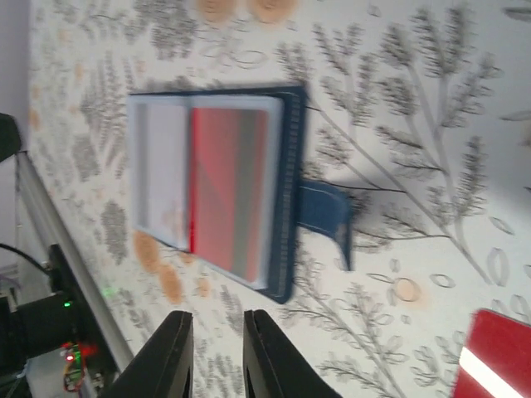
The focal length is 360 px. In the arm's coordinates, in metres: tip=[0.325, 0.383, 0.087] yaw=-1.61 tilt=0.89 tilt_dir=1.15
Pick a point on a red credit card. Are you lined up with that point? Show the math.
Red credit card: at (513, 356)
Going straight down, the gripper lands at: (368, 266)
Error right in the image ≈ 0.047 m
Error up in the image ≈ -0.017 m
Image right, in the arm's axes = (cos(yaw), sin(yaw)) = (cos(-1.61), sin(-1.61)) = (-0.039, -0.999)
Image up, in the arm's axes = (-sin(yaw), cos(yaw)) = (0.999, -0.039)
Move = error right × image right + error up × image up = 0.047 × (-0.039, -0.999) + (-0.017) × (0.999, -0.039) = (-0.019, -0.046) m
Target = tip + move = (0.325, 0.383) + (-0.019, -0.046) = (0.306, 0.337) m
Distance to move = √((-0.019)² + (-0.046)²) = 0.050 m
Lined up (within 0.02 m)? 0.050 ≥ 0.02, so no
